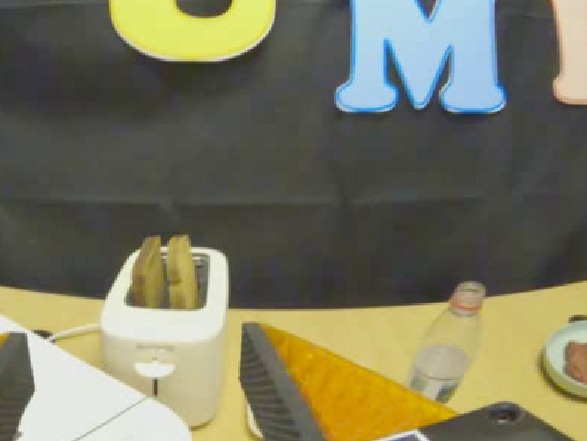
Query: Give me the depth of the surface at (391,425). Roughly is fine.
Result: Close to 10 cm.
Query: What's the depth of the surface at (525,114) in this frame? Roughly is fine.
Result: Approximately 83 cm.
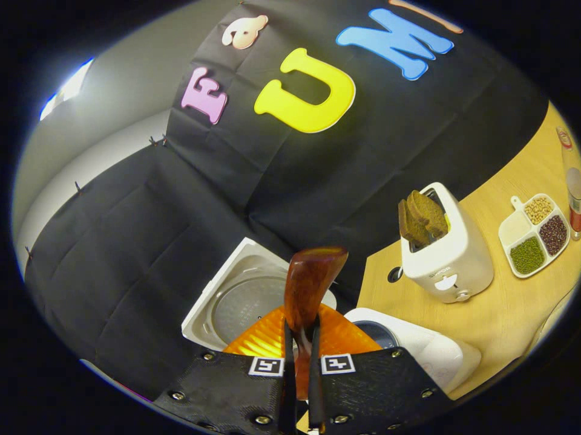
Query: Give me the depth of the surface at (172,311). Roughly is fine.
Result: Close to 76 cm.
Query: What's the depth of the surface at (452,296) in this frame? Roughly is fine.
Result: Approximately 23 cm.
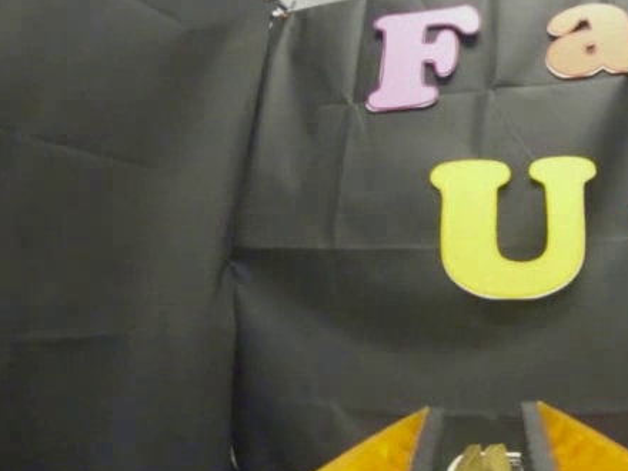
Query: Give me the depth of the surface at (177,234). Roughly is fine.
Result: Close to 104 cm.
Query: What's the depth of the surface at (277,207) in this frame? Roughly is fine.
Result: Approximately 113 cm.
